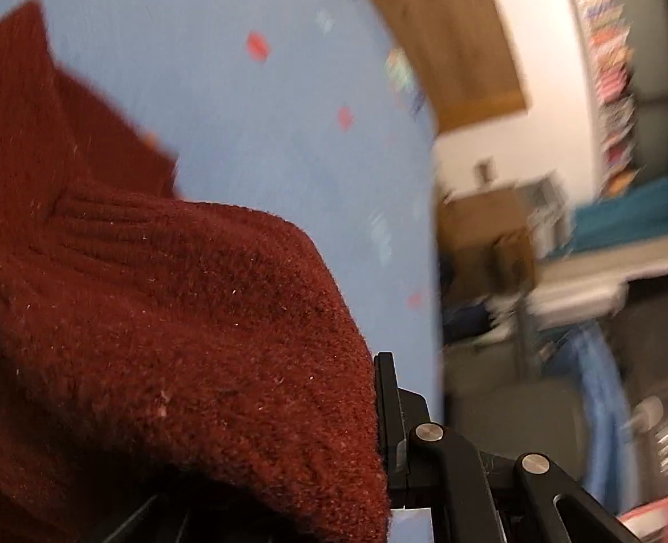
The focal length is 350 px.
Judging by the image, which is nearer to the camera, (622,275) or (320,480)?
(320,480)

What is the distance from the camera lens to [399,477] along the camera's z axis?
2.57 inches

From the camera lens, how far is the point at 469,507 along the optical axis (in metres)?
0.049

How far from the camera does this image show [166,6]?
0.849 feet

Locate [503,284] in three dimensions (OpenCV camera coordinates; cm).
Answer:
(96.6, 7.6, 185.6)

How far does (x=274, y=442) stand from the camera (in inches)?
2.21

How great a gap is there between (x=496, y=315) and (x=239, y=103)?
186.7 cm

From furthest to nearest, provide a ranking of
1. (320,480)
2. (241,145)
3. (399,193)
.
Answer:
(399,193)
(241,145)
(320,480)

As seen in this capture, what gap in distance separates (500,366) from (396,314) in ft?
4.527

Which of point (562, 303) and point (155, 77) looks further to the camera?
point (562, 303)

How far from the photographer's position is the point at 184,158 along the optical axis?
27.7 cm

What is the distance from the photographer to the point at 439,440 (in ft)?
0.232

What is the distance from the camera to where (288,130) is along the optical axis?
0.438 meters

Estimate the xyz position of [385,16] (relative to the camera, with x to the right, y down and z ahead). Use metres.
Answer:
(0.198, -1.106, 1.237)

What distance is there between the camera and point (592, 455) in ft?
2.273

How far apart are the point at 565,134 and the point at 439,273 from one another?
1085mm

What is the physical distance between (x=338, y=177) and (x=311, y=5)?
1.393ft

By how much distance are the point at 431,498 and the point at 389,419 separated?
0.073ft

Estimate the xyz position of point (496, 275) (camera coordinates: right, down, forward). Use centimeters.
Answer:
(92.0, 2.3, 186.4)

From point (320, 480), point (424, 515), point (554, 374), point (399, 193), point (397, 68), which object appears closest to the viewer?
point (320, 480)

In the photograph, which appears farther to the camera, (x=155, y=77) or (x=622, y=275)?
(x=622, y=275)

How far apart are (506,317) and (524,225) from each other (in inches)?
20.95

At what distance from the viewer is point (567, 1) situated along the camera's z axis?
3.252 feet
